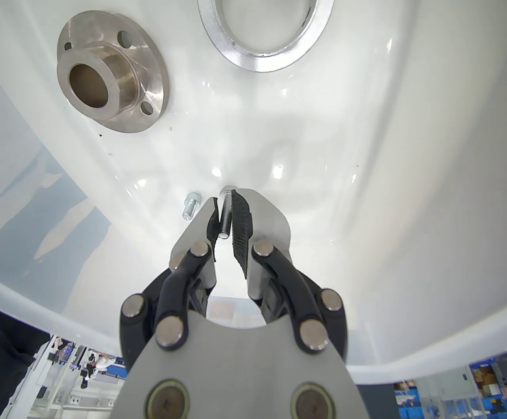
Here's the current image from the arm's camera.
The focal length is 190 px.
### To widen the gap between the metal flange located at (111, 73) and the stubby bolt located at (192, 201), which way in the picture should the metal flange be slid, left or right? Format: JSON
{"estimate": "left"}

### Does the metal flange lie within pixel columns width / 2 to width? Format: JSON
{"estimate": "no"}

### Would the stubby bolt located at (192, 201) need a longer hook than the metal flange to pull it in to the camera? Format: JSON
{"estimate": "yes"}

